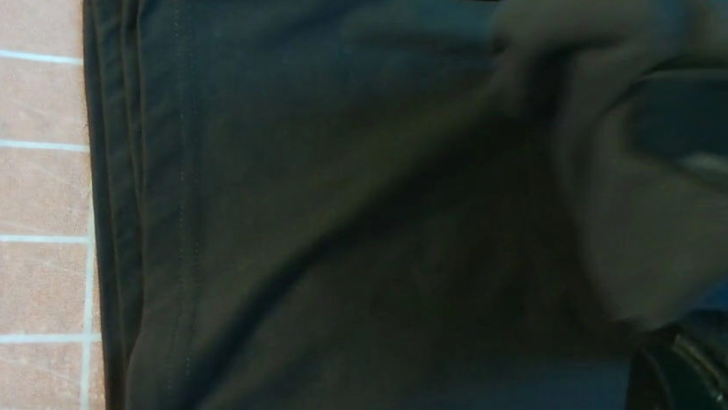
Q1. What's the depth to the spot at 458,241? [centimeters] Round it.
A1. Roughly 38cm

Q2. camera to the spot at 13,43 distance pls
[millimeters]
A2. Roughly 344mm

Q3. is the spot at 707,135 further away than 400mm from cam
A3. No

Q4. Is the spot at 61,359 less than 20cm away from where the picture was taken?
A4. No

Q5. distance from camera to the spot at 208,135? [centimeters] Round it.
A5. Roughly 36cm

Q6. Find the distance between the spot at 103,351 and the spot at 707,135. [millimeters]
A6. Roughly 239mm

